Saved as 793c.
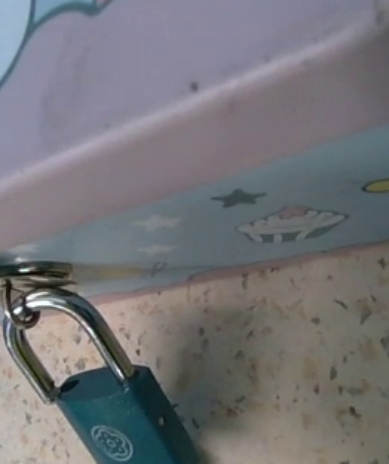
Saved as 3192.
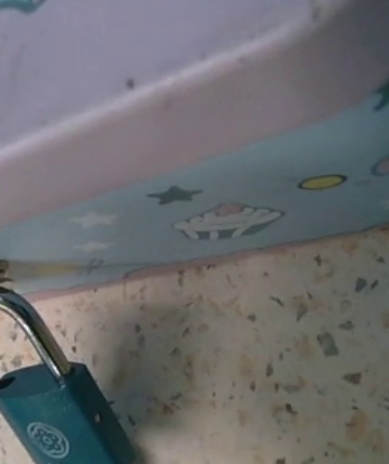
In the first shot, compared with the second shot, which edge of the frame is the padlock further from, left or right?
left
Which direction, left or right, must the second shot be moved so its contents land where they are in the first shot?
right
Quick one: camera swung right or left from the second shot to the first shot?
left
